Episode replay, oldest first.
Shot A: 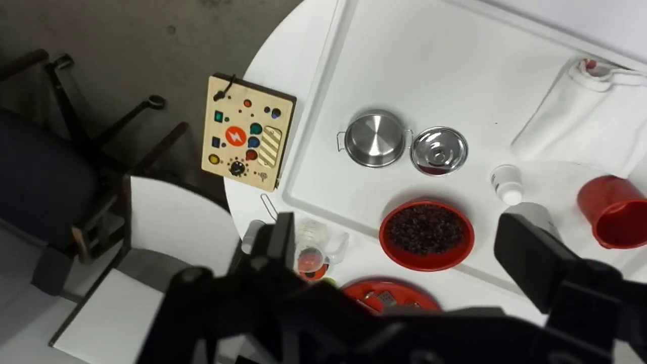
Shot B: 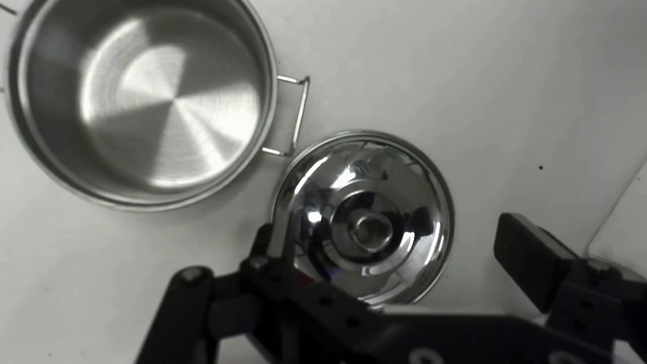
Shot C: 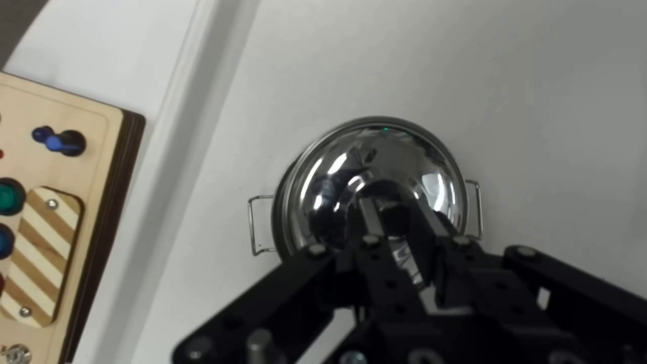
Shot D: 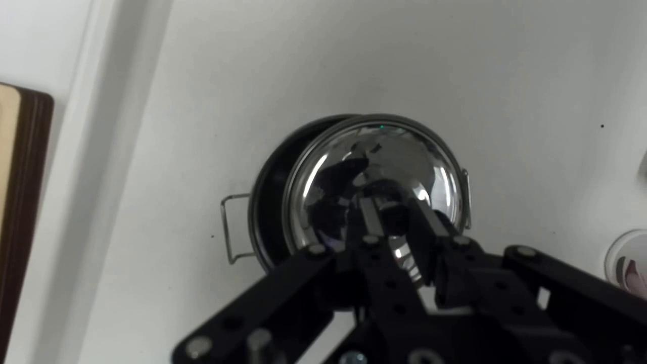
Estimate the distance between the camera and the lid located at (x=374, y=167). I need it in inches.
7.3 inches
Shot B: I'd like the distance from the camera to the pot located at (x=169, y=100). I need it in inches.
7.0 inches
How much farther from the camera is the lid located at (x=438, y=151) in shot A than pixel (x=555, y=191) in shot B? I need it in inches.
17.1 inches
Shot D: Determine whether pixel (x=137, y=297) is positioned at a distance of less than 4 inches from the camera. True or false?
false
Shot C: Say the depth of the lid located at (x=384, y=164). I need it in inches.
7.4 inches
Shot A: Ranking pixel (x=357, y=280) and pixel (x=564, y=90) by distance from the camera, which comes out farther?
pixel (x=357, y=280)
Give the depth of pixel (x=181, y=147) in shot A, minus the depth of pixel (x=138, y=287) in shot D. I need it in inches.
65.5 inches
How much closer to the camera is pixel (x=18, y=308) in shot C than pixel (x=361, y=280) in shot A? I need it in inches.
23.8 inches
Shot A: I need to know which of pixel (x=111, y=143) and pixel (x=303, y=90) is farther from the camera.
pixel (x=111, y=143)
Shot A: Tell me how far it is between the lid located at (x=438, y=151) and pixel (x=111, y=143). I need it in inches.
74.4 inches
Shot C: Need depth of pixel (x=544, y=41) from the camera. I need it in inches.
9.1 inches
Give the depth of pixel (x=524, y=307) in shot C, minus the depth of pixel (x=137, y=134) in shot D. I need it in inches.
-4.5 inches
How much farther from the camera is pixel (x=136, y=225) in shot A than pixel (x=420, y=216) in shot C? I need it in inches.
53.5 inches
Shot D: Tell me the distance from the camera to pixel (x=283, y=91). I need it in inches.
8.3 inches
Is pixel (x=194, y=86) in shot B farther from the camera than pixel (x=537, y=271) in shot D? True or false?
true
